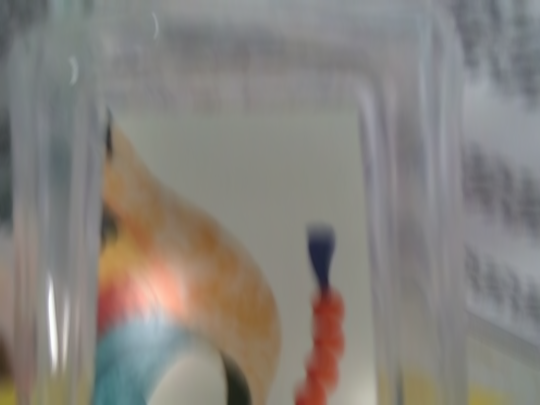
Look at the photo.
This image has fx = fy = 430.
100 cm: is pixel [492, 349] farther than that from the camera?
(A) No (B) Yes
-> A
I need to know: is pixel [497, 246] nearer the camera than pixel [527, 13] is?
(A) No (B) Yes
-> A
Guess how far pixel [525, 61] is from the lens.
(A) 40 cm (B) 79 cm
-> A
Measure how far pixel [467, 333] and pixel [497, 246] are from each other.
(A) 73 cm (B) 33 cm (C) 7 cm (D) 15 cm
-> D
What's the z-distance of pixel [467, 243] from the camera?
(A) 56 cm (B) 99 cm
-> A
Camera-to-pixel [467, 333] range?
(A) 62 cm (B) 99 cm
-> A
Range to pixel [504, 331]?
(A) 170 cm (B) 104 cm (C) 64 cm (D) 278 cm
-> C
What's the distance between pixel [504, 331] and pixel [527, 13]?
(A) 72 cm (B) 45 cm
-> B
